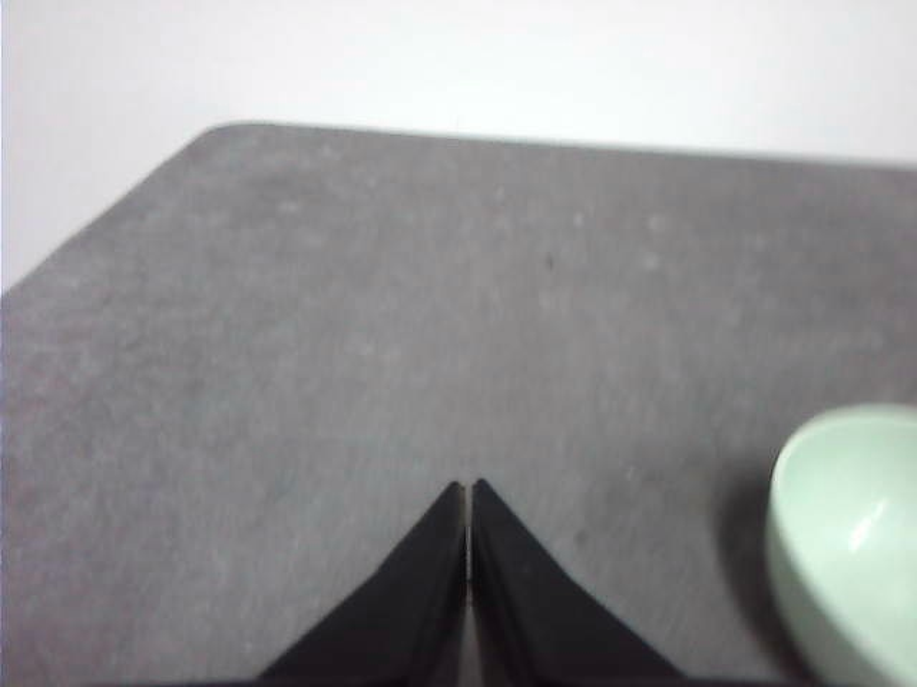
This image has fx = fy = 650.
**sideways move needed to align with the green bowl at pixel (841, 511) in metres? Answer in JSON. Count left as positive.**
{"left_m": -0.154}

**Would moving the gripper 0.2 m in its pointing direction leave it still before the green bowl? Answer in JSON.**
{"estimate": false}

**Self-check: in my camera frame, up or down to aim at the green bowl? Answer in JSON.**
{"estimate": "down"}

